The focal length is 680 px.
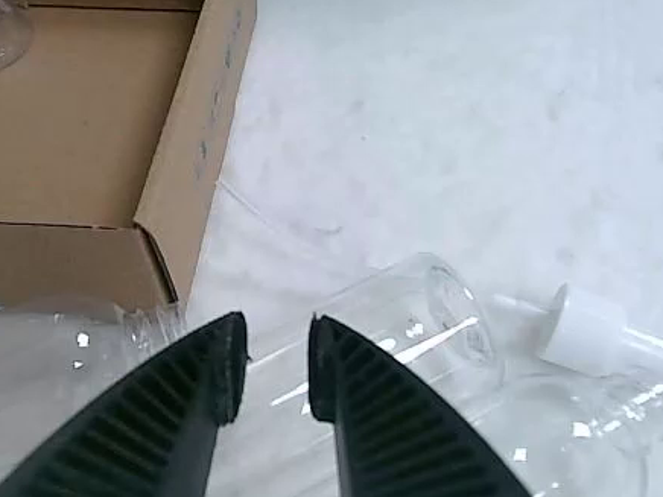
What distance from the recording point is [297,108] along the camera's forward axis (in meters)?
0.282

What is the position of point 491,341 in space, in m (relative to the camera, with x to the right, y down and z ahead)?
(0.051, 0.030, 0.224)

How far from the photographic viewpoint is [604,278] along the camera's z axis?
23.9cm

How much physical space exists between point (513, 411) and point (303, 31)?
0.191m

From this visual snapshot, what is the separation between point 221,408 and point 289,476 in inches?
3.32

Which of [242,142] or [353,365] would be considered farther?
[242,142]

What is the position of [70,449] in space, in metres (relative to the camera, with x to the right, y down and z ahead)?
(-0.036, 0.028, 0.093)

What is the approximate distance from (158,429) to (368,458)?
0.031m

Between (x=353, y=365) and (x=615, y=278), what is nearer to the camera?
(x=353, y=365)

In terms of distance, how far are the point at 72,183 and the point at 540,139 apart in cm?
18.7

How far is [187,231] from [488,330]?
0.103 m

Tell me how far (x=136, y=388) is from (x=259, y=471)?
100 millimetres

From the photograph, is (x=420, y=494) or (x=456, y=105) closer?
(x=420, y=494)

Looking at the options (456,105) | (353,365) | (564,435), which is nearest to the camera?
(353,365)

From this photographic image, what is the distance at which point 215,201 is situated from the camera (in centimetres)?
25.3

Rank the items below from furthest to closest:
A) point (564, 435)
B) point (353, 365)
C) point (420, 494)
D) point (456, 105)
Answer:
point (456, 105)
point (564, 435)
point (353, 365)
point (420, 494)

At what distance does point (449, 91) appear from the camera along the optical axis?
0.291 m

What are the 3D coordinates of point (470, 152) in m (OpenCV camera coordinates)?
(0.054, -0.037, 0.271)

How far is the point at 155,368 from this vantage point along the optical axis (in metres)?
0.115

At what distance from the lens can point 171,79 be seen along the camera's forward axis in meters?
0.303

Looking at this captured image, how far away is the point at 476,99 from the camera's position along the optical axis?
28.9 cm

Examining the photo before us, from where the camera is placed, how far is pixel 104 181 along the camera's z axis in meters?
0.270

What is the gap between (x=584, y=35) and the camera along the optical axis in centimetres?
31.6
